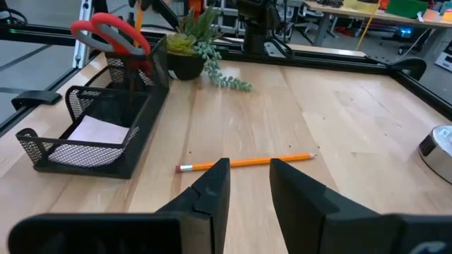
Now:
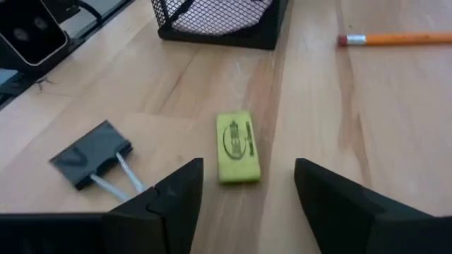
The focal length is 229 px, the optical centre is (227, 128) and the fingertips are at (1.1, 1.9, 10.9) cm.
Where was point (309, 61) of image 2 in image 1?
[154, 186]
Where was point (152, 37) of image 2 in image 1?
[28, 170]
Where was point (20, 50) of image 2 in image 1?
out of view
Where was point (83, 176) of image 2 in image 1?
out of view
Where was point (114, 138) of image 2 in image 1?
out of view
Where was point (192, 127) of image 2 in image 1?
out of view
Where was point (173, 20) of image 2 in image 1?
[49, 154]
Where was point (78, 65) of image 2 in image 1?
out of view
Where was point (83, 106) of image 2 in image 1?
out of view
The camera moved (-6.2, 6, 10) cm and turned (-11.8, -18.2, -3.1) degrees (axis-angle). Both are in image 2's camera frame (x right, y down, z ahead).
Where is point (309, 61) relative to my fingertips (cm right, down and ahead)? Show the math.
Match in image 1: (154, 186)
Lens distortion: small
Corrected for the turn = (154, 186) rotated by (11.8, 18.2, 3.1) degrees = (229, 134)
Disparity in x = 229 - 309 = -80 px
Pixels from centre = 229 - 227 = 2 px
Depth = (focal length * move right - pixels from centre * move ahead) / disparity = (229 * (-6.2) - 2 * 10) / (-80) = (-1419.8 - 20) / (-80) = -1439.8 / (-80) = 18.0 cm
Right of the camera: about 6.6 cm
Down from the camera: about -5.3 cm
From the fingertips = (right, down, depth) - fingertips = (6.6, -5.3, 18.0) - (1.1, 1.9, 10.9) = (5.5, -7.2, 7.1) cm
Between the fingers? no
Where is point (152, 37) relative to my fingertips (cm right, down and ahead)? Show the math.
Match in image 1: (28, 170)
Lens distortion: small
Corrected for the turn = (28, 170) rotated by (11.8, 18.2, 3.1) degrees = (132, 112)
Disparity in y = 112 - 37 = 75 px
Pixels from centre = 112 - 128 = -16 px
Depth = (focal length * move down - pixels from centre * move ahead) / disparity = (229 * 6 - (-16) * 10) / 75 = (1374 - (-160)) / 75 = 1534 / 75 = 20.5 cm
Right of the camera = (x - centre x) * depth / focal length = (152 - 227) * 20.5 / 229 = -6.7 cm
Down from the camera = (y - centre y) * depth / focal length = (37 - 128) * 20.5 / 229 = -8.1 cm
From the fingertips = (right, down, depth) - fingertips = (-6.7, -8.1, 20.5) - (1.1, 1.9, 10.9) = (-7.8, -10.0, 9.6) cm
Between the fingers? no
